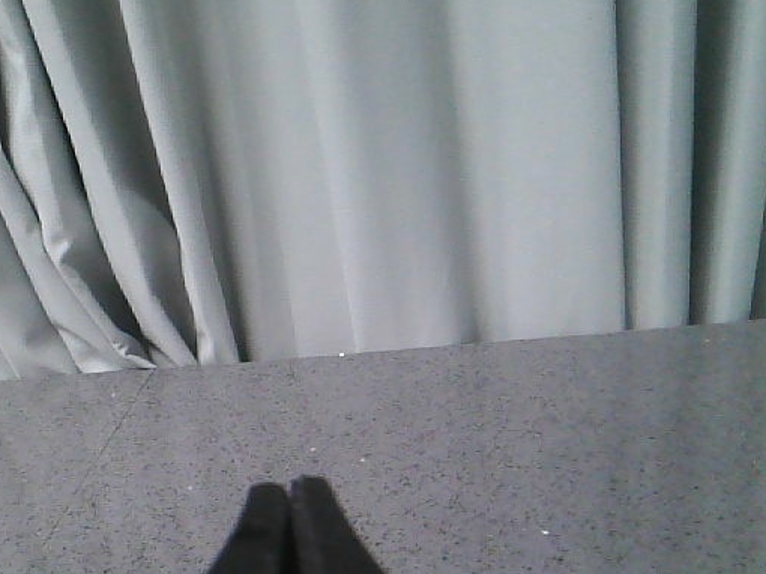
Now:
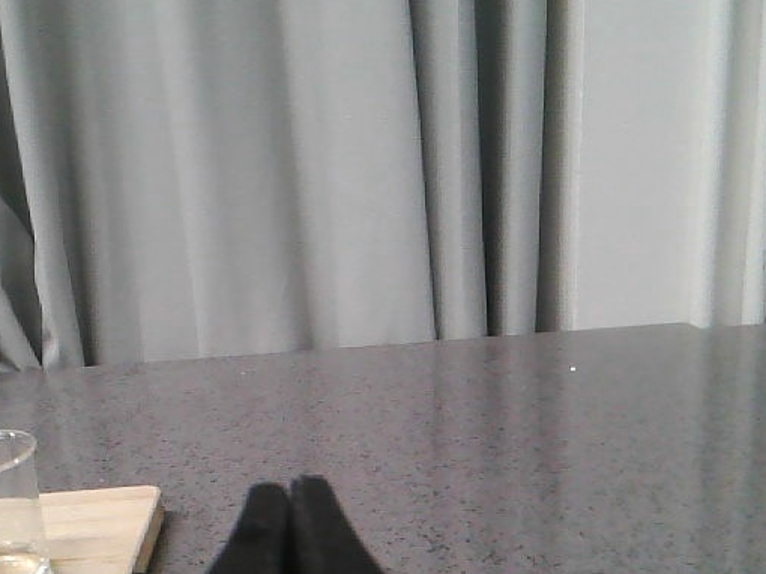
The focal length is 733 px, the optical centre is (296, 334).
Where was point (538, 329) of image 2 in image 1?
[753, 316]
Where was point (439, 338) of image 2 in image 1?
[630, 328]
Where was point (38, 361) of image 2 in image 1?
[194, 358]
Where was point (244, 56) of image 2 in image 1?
[398, 21]
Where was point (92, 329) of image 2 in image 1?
[244, 324]
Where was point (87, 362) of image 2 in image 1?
[242, 358]
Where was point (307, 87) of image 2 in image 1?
[475, 52]
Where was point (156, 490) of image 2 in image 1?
out of view
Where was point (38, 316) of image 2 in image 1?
[190, 316]
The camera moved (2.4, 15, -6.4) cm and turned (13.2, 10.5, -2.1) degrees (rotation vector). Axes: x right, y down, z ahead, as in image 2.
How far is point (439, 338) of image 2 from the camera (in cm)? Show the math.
Match in image 1: (630, 328)
Lens distortion: small
Without the rotation = (630, 328) rotated by (-13.2, -10.5, 2.1) degrees = (482, 504)
Parallax in y = 504 - 338 = 166 px
Pixels from centre = 504 - 334 = 170 px
Depth = (focal length · move down - pixels from centre · move ahead) / parallax = (733 · 15 - 170 · (-6.4)) / 166 = (10995 - (-1088)) / 166 = 12083 / 166 = 72.8 cm
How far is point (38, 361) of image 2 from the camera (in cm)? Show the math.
Match in image 1: (194, 358)
Lens distortion: small
Without the rotation = (194, 358) rotated by (-13.2, -10.5, 2.1) degrees = (41, 530)
Parallax in y = 530 - 361 = 169 px
Pixels from centre = 530 - 334 = 196 px
Depth = (focal length · move down - pixels from centre · move ahead) / parallax = (733 · 15 - 196 · (-6.4)) / 169 = (10995 - (-1254.4)) / 169 = 12249.4 / 169 = 72.5 cm
